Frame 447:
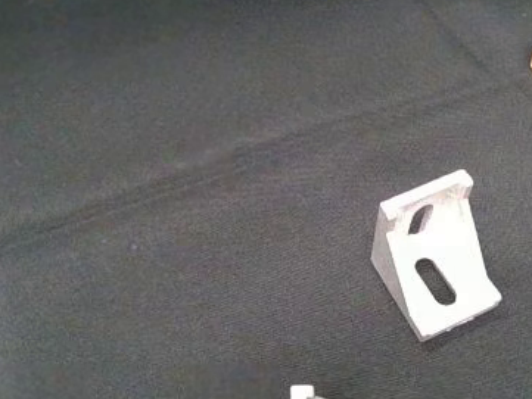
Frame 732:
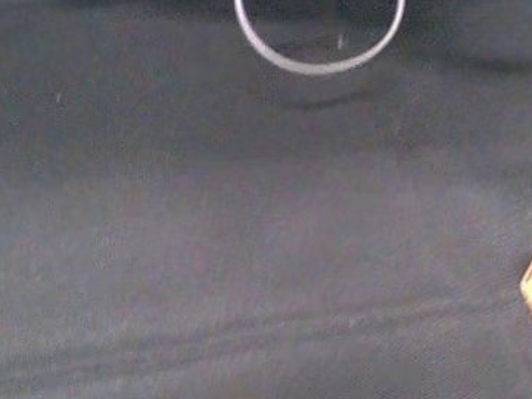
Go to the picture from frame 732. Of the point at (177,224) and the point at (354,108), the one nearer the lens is the point at (177,224).
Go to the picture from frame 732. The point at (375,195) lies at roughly 0.27 m from the camera.
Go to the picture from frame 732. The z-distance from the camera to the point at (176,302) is 0.24 m.
